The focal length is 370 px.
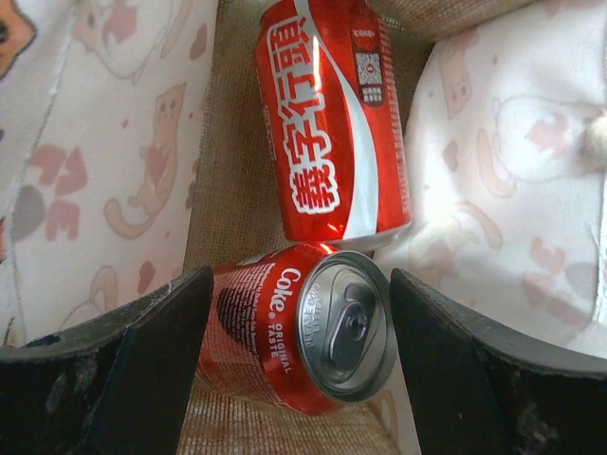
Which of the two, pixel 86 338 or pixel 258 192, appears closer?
pixel 86 338

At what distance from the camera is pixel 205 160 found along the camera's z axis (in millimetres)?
213

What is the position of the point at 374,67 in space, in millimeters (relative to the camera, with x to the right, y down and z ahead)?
(29, -67, 152)

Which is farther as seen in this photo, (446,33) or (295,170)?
(446,33)

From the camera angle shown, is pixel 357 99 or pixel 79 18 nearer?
pixel 79 18

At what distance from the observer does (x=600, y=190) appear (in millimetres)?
124

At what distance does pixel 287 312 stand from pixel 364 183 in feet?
0.208

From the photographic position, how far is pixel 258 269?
5.80 inches

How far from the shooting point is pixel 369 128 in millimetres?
153

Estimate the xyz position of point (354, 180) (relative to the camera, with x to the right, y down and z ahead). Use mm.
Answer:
(22, -21, 155)

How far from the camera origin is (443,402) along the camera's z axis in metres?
0.094

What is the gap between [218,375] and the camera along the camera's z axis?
151 millimetres

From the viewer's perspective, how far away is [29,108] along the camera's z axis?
0.303ft

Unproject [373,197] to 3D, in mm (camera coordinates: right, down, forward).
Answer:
(30, -14, 157)

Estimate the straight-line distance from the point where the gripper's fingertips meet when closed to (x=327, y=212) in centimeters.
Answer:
3.0

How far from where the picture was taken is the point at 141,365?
0.084 metres

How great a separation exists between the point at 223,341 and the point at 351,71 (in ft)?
0.388

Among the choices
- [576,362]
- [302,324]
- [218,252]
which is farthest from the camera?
[218,252]

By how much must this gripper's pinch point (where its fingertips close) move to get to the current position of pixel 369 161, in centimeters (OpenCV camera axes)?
(2.7, -4.7, 0.5)

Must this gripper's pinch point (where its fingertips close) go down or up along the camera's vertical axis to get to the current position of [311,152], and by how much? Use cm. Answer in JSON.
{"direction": "up", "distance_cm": 5.2}

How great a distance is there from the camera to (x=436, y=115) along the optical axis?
19.2cm

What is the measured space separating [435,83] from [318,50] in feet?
0.259

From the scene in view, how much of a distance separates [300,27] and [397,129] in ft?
0.192

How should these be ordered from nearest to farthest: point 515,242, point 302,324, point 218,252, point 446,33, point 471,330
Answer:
1. point 471,330
2. point 302,324
3. point 515,242
4. point 446,33
5. point 218,252

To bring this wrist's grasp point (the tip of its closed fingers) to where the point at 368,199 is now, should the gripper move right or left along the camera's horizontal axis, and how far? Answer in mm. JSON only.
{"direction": "right", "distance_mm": 27}

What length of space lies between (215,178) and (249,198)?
23 mm

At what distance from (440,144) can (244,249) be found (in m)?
0.123
